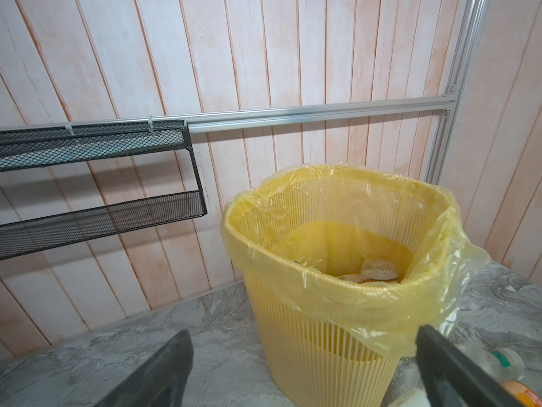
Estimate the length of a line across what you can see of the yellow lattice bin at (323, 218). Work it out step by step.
Physical size ≈ 24.5 cm
Edges: (255, 315), (467, 238)
Size in the image = √((467 − 255)² + (315 − 238)²) = 226 px
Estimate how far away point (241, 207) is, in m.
0.286
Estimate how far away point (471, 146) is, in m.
0.669
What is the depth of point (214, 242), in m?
0.548
